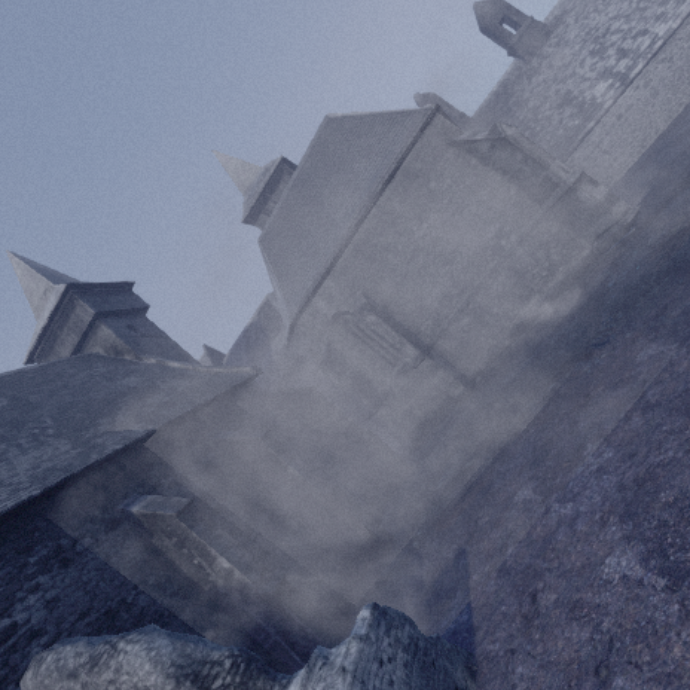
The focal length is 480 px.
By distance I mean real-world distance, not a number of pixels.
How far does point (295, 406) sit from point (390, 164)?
981 centimetres

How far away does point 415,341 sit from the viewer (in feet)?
64.2

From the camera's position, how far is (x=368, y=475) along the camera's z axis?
1780 cm

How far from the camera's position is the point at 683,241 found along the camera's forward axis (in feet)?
38.4

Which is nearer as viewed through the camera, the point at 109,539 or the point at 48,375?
the point at 109,539

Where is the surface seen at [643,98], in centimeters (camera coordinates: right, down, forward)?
(1467, -1216, 2584)

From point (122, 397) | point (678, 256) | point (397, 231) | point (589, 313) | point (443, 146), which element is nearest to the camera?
point (678, 256)

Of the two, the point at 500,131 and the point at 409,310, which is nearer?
the point at 500,131

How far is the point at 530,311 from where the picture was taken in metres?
18.3

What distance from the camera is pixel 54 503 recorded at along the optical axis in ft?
29.2

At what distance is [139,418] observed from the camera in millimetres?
12799

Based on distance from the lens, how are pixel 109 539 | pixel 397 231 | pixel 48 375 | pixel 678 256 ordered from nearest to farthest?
1. pixel 109 539
2. pixel 678 256
3. pixel 48 375
4. pixel 397 231

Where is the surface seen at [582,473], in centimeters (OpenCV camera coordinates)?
(369, 204, 775)

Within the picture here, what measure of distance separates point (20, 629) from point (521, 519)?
833 cm

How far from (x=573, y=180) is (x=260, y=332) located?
1945 centimetres

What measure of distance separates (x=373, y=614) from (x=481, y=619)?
83.1 inches

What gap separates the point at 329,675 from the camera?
4984mm

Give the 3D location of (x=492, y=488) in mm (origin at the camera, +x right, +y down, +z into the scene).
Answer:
(3100, 3069, 10281)

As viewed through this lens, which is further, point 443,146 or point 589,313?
point 443,146

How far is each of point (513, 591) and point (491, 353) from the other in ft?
42.8

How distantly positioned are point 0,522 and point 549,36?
36637mm

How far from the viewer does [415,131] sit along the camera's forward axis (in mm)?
17782

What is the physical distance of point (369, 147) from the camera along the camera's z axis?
1958 centimetres
